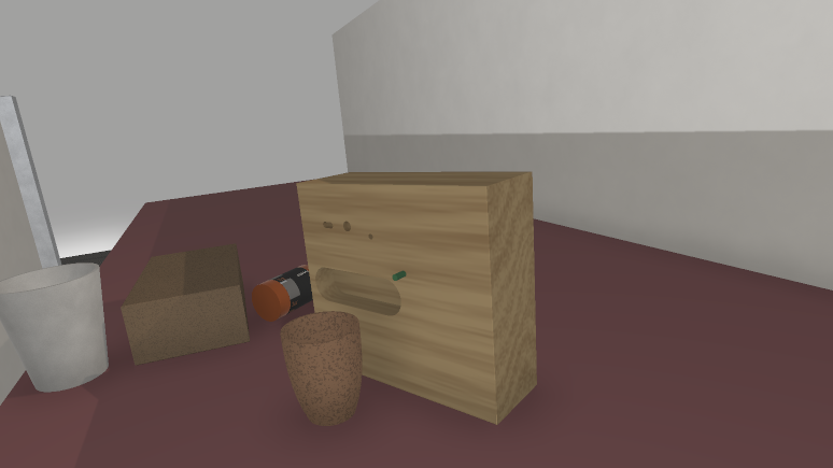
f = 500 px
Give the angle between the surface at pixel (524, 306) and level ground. 90 deg
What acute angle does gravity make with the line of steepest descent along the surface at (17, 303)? 8 deg
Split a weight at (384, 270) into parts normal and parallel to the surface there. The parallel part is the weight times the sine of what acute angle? 90 deg
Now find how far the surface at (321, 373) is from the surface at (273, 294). 215 millimeters
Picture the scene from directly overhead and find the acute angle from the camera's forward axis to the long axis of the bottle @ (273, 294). 29 deg
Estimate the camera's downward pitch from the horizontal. 13 deg
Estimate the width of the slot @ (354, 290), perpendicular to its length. 29 millimeters
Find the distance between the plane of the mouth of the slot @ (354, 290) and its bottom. 20 millimeters
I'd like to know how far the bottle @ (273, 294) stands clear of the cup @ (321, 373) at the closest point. 159 millimeters
